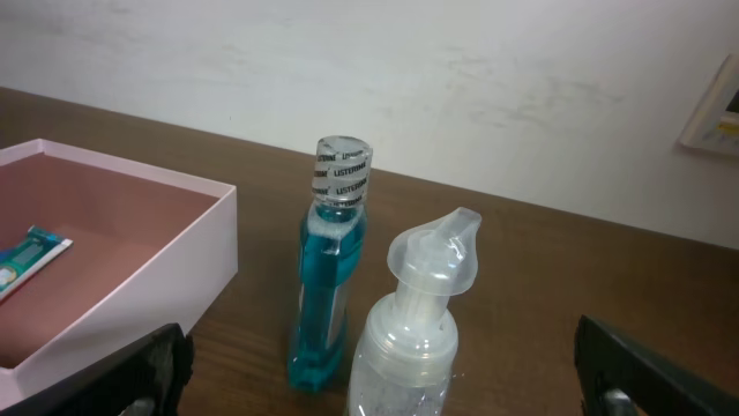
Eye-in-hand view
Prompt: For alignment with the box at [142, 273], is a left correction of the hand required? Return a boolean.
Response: True

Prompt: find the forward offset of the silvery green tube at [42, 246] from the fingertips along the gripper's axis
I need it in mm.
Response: 207 millimeters.

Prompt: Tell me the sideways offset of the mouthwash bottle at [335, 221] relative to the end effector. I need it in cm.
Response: Left by 2 centimeters.

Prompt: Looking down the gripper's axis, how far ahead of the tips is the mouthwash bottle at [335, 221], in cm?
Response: 12 centimeters.

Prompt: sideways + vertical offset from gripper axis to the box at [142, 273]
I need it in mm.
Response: Left by 131 millimeters, down by 55 millimeters.

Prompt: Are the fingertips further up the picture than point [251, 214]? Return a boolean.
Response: False.

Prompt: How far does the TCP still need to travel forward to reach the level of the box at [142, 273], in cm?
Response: 11 centimeters.

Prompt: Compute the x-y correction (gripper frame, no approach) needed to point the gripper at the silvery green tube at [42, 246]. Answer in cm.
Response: Left by 29 centimeters, down by 10 centimeters.

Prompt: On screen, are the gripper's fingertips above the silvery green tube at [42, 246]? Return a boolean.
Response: False.

